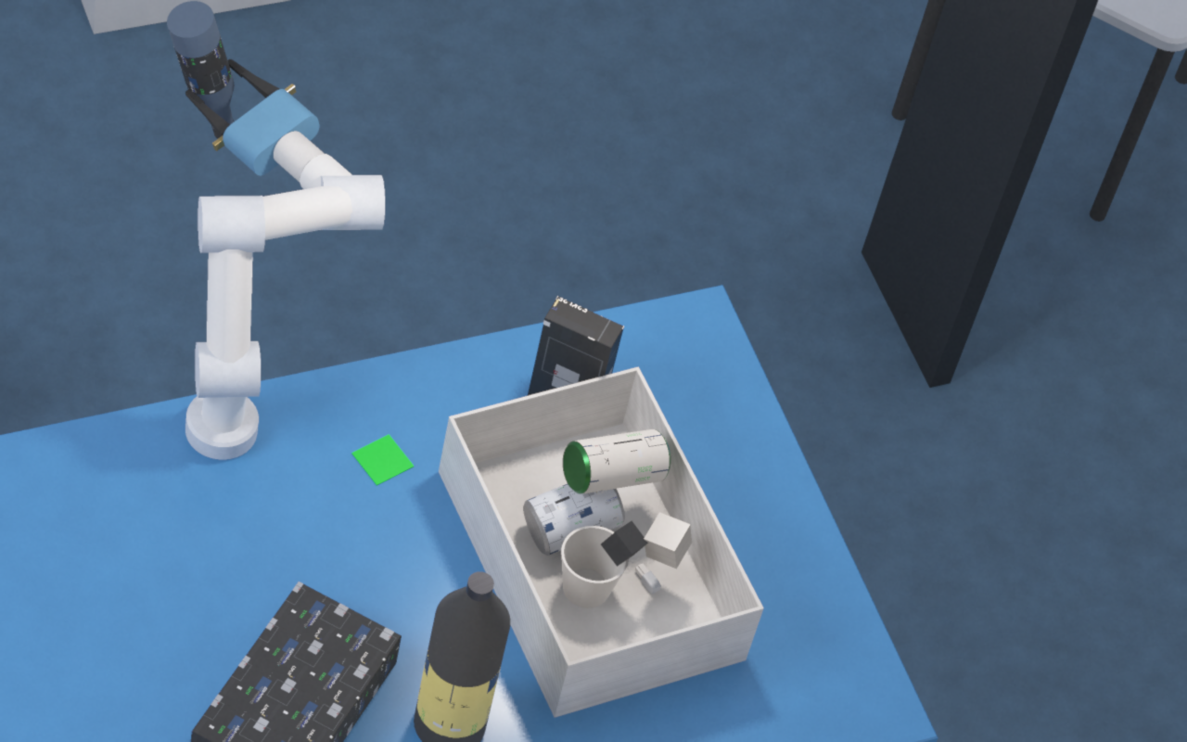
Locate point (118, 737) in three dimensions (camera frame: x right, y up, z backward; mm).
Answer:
(-562, -434, -4083)

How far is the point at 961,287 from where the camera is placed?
5.383 m

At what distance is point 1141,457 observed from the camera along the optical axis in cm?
555.4

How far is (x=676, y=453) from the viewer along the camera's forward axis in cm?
431.2

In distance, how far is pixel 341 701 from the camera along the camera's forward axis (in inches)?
160.69

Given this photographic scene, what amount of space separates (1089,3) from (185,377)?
59.93 inches

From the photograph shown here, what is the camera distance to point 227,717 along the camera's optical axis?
159.30 inches

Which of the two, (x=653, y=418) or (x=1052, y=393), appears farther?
(x=1052, y=393)

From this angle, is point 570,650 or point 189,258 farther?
point 189,258

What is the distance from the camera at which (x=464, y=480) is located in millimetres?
4290

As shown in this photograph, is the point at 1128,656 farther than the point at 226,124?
Yes

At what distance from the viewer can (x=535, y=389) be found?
4.438 m

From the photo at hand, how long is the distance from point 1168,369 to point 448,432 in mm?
1775

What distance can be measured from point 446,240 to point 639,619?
145.2 centimetres

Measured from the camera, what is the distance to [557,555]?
4326 mm

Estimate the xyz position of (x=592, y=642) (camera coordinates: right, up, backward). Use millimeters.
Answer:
(-2, -334, -4256)

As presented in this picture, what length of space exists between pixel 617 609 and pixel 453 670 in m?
0.361
